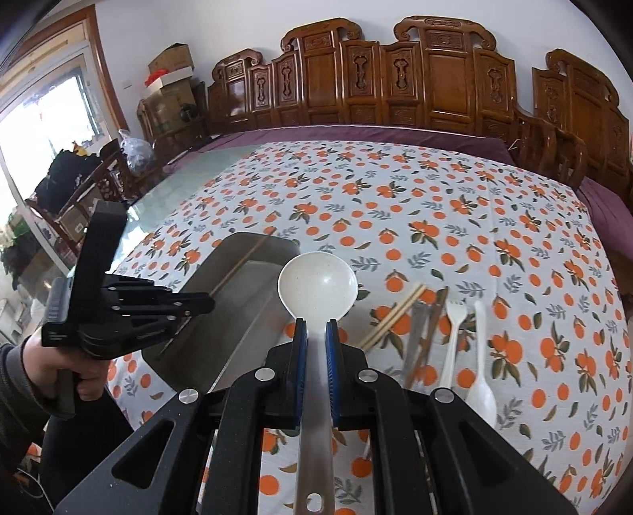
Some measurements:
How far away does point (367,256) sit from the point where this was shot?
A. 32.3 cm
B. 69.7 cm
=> A
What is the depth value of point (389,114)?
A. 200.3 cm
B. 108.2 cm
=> B
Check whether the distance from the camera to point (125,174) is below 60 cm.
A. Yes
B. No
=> B
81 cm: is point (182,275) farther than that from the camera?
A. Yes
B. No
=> B
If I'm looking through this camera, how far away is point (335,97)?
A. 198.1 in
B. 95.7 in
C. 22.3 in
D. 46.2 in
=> D
